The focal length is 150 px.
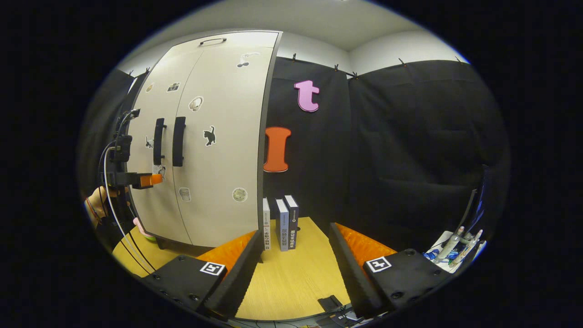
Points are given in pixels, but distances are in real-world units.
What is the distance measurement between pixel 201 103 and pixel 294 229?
1.421ft

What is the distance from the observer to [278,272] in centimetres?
29.5

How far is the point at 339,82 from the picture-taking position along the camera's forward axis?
2.933 ft

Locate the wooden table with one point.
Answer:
[291,282]

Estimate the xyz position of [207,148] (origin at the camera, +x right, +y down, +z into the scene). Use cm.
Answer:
(-15.3, -3.9, 23.1)

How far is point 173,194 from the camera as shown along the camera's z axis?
22.6 cm

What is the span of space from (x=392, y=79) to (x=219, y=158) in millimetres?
1081

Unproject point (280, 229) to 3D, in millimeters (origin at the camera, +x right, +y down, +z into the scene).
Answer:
(-33, 200, 384)

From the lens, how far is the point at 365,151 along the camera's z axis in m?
0.863

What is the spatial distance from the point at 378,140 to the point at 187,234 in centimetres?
101.4

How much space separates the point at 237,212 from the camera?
0.261 m

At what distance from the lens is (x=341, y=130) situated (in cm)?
90.6

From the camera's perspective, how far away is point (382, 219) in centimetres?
72.1

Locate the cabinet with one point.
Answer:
[218, 136]

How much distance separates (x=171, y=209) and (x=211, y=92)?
293mm

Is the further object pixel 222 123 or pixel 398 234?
pixel 398 234

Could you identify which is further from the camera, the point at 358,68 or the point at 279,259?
the point at 358,68

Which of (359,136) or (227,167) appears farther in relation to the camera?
(359,136)

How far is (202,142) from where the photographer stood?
22.7cm
